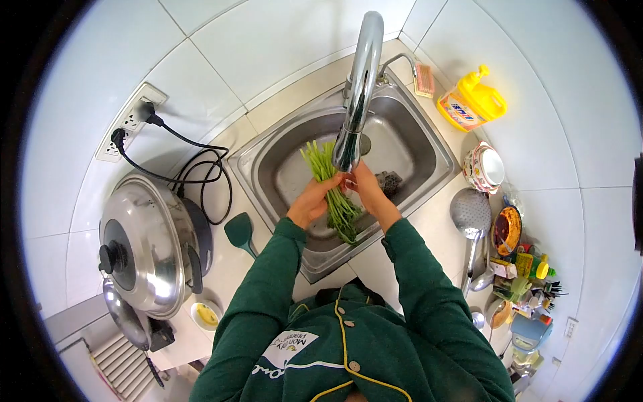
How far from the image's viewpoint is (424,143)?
1.925 ft

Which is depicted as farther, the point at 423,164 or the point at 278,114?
the point at 423,164

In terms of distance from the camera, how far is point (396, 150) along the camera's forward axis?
710mm

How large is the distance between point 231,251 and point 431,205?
25.73 inches

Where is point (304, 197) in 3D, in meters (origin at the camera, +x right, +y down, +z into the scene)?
(-0.063, -0.014, 0.400)

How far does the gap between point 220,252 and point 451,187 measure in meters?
0.746

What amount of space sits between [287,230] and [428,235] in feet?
1.367

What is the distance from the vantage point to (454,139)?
551mm

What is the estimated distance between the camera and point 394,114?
609 mm

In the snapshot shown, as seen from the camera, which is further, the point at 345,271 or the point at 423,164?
the point at 423,164

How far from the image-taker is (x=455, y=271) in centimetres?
57.9

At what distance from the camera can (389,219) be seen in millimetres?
373

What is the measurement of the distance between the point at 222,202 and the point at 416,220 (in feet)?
1.805

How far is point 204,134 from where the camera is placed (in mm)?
455

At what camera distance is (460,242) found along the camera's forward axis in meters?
0.562

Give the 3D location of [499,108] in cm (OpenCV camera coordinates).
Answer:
(41.5, -24.5, 35.8)

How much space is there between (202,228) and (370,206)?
0.457m

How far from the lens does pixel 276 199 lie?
67.4 cm

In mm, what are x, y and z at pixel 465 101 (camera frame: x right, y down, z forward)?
(342, -275, 419)

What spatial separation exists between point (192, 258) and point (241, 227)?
20.8 centimetres
